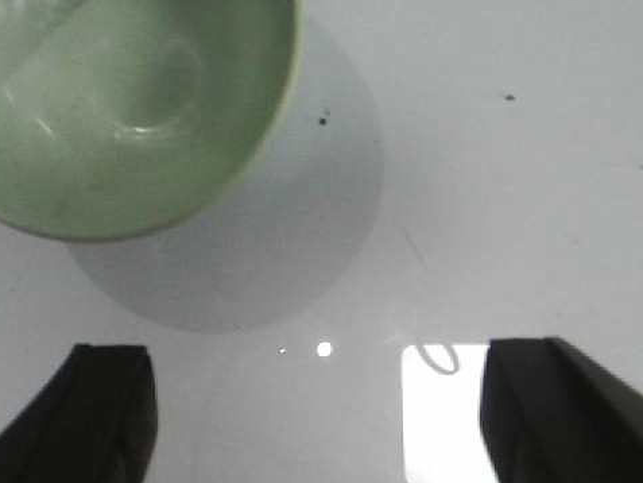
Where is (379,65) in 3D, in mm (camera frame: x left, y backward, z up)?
(-23, -261, 70)

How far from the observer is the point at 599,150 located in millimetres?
259

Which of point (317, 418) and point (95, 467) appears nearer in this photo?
point (95, 467)

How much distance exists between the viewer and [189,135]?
26.2 centimetres

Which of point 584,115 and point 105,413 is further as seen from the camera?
point 584,115

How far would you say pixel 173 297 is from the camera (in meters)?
0.267

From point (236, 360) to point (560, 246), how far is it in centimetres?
13.4

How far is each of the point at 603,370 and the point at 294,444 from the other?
190 millimetres

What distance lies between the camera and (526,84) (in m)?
0.259

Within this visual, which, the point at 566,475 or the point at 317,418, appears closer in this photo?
the point at 566,475

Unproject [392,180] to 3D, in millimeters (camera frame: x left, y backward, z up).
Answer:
(-28, -262, 24)

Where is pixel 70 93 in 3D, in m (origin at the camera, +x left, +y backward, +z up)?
(0.101, -0.265, 0.060)

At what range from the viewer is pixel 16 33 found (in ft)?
0.865

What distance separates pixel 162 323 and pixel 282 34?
12.3 cm

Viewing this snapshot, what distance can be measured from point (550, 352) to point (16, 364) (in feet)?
0.762

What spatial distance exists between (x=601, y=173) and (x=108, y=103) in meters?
0.196

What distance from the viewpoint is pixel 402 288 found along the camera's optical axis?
26.3 centimetres

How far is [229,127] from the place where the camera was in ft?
0.834

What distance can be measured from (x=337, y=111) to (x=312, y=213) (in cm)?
4.2

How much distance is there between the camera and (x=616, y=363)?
26.1cm

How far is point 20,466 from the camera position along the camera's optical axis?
0.269 ft
